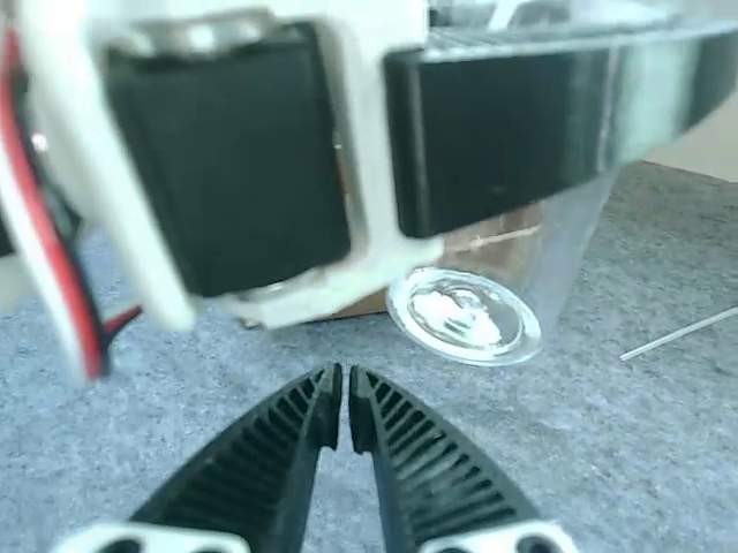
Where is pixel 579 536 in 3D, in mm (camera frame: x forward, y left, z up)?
(201, -76, -100)

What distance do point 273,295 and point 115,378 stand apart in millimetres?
245

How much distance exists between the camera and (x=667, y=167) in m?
0.422

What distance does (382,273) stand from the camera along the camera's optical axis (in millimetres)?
74

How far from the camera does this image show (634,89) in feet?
0.220

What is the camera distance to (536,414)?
9.63 inches

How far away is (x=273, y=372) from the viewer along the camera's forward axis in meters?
0.273

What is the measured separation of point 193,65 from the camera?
0.185 ft

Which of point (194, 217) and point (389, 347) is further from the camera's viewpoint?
point (389, 347)

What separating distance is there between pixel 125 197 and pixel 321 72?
27 mm

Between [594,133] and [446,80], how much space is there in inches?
0.86

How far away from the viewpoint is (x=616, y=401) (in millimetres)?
248

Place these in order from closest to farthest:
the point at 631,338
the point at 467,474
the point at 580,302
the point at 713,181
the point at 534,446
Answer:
the point at 467,474 → the point at 534,446 → the point at 631,338 → the point at 580,302 → the point at 713,181

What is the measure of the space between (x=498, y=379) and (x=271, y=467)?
7.39 inches

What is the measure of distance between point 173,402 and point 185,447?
0.098ft

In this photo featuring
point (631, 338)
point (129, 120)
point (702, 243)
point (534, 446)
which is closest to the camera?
point (129, 120)

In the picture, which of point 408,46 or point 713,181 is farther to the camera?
point 713,181

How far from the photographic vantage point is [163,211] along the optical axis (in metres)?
0.061

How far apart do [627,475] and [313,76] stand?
22.1 centimetres

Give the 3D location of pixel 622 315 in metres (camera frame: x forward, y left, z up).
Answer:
(0.294, -0.135, -0.021)

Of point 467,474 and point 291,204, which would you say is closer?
point 291,204

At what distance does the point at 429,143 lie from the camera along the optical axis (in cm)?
6.4

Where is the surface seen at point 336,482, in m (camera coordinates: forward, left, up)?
(0.223, 0.020, -0.088)
